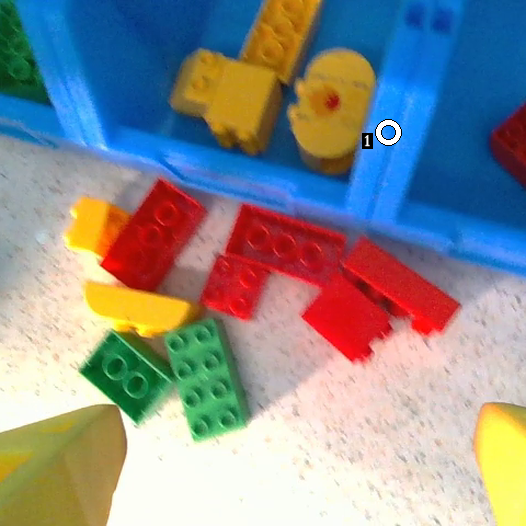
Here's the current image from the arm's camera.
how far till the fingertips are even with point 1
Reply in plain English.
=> Roughly 11 cm ahead of the tips.
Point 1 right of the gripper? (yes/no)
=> yes
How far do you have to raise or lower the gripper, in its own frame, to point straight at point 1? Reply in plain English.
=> Jog 4 cm up.
